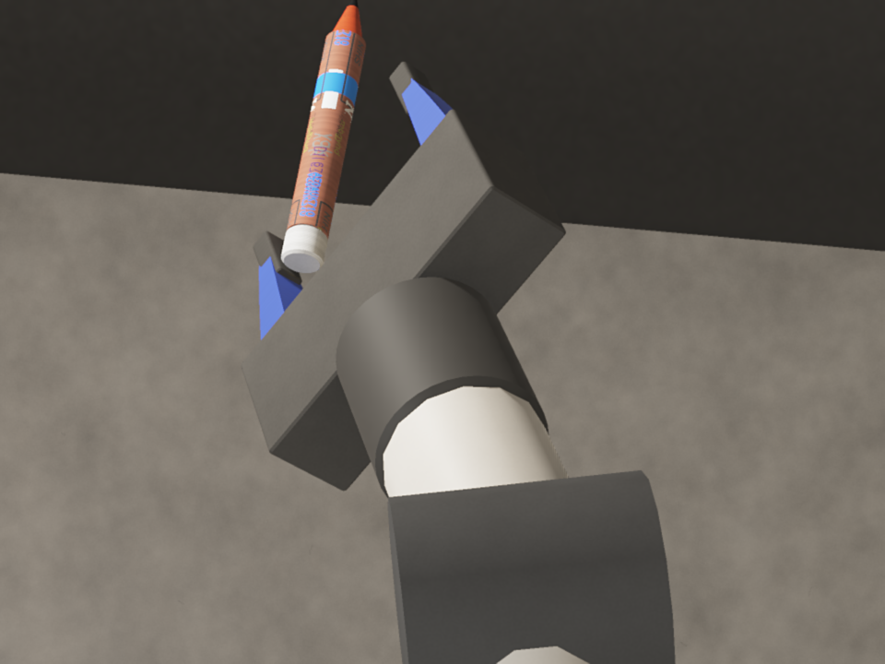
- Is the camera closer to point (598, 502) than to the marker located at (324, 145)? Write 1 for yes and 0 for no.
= 1
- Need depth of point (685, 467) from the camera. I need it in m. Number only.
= 2.01
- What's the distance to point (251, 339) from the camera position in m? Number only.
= 2.00
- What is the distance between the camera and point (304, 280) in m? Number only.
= 2.01
